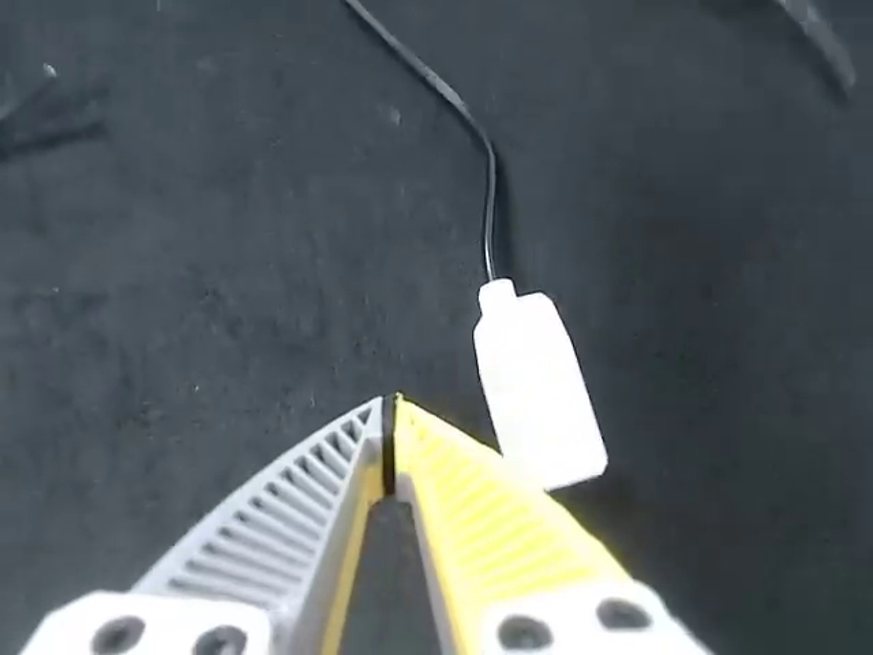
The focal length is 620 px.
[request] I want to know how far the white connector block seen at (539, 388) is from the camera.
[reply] 0.161 meters
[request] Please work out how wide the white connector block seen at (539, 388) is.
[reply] 0.026 meters
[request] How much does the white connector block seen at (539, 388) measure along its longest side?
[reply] 0.059 meters
